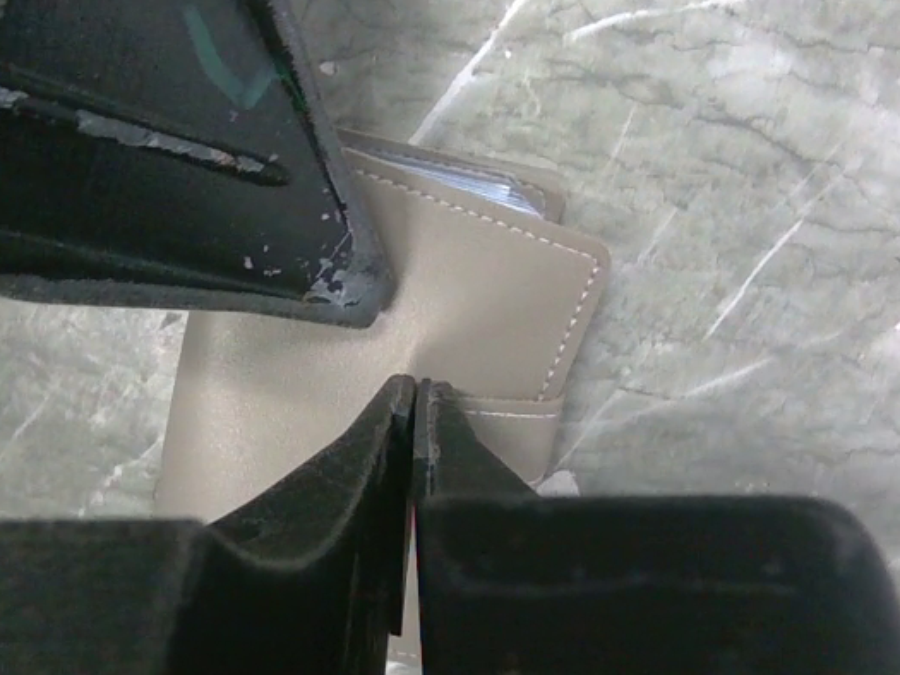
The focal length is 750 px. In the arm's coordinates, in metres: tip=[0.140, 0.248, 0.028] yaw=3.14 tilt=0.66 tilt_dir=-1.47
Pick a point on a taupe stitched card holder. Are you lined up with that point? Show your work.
Taupe stitched card holder: at (480, 324)
Spot straight below the gripper: (430, 368)
Error right in the picture ≈ 0.012 m
Error up in the picture ≈ 0.014 m
Picture right, in the arm's axes = (cos(yaw), sin(yaw)) = (cos(3.14), sin(3.14)) = (-1.000, 0.002)
Picture up, in the arm's axes = (-sin(yaw), cos(yaw)) = (-0.002, -1.000)
Move = error right × picture right + error up × picture up = 0.012 × (-1.000, 0.002) + 0.014 × (-0.002, -1.000) = (-0.012, -0.014) m
New position = tip + move = (0.140, 0.248) + (-0.012, -0.014) = (0.128, 0.234) m
Length of the move = √((-0.012)² + (-0.014)²) = 0.018 m
Lined up (within 0.02 m)? 0.018 < 0.02, so yes
